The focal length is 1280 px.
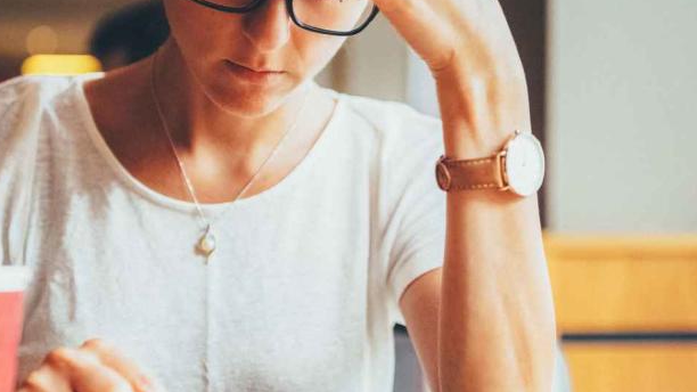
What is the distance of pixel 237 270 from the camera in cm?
129

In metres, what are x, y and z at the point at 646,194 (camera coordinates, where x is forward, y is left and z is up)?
(3.10, -0.73, 0.00)

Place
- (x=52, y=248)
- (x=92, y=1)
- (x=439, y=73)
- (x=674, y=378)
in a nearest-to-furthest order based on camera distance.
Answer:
(x=439, y=73) < (x=52, y=248) < (x=674, y=378) < (x=92, y=1)

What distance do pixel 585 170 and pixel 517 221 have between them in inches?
83.5

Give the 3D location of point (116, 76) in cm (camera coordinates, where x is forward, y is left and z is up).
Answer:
(136, 24, 13)

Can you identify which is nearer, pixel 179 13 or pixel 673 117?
pixel 179 13

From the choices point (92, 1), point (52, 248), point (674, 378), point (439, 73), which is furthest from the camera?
point (92, 1)

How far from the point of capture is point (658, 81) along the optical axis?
3064mm

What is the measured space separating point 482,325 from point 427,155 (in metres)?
0.36

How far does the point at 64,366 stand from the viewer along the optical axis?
2.71 ft

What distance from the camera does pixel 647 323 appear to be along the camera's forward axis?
9.62 feet

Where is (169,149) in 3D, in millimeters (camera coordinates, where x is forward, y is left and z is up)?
(1298, 179, 47)

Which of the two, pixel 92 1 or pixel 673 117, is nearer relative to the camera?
pixel 673 117

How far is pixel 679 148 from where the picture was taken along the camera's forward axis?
3.08m

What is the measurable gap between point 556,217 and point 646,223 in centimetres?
22

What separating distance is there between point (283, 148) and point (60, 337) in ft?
0.96

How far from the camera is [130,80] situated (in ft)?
4.46

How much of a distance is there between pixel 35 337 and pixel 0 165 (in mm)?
170

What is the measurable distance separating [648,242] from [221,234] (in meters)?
1.83

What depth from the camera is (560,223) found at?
3115mm

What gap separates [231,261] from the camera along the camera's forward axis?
129cm

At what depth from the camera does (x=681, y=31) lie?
3.06 metres
